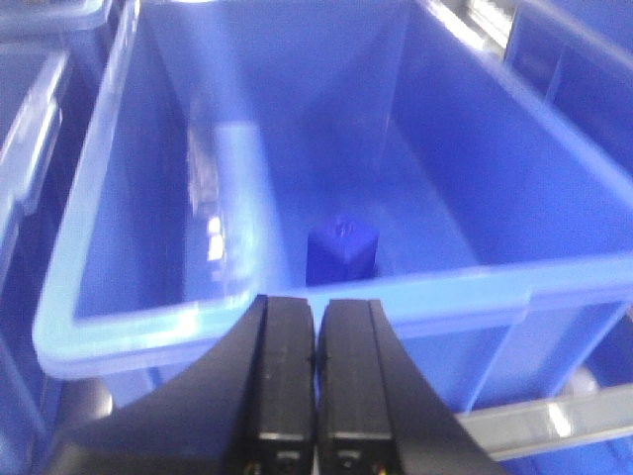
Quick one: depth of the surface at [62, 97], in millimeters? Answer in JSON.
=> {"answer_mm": 420}
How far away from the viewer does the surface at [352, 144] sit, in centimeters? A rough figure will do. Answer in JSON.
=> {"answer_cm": 64}
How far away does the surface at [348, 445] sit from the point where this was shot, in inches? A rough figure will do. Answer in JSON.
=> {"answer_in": 3}
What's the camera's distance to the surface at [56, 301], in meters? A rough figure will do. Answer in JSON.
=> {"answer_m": 0.24}
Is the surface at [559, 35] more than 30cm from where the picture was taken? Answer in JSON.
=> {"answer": true}
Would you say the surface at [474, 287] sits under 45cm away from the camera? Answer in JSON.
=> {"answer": true}
